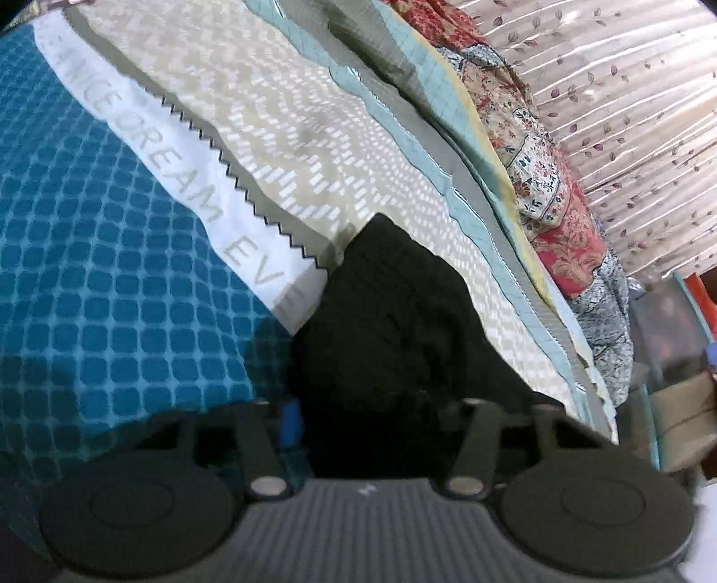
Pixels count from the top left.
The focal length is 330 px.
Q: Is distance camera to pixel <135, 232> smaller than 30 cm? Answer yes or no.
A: yes
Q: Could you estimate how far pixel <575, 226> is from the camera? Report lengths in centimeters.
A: 64.7 cm
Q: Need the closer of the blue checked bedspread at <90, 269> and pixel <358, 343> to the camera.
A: the blue checked bedspread at <90, 269>
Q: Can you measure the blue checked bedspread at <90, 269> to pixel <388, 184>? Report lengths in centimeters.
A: 26.9 cm
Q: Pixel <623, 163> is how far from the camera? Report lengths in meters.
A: 0.982 m
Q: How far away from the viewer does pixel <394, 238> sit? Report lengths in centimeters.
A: 19.3 cm
